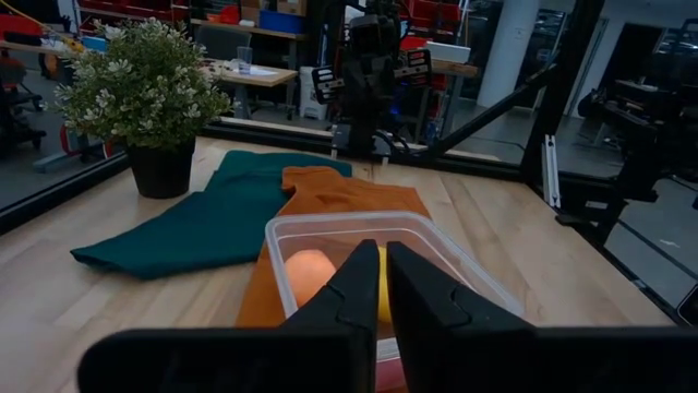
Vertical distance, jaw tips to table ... 17 centimetres
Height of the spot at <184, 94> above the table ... 15 centimetres
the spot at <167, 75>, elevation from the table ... 16 centimetres
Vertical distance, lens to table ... 24 centimetres
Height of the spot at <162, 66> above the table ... 17 centimetres
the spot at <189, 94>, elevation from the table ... 15 centimetres
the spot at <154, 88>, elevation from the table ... 15 centimetres
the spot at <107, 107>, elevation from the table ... 13 centimetres
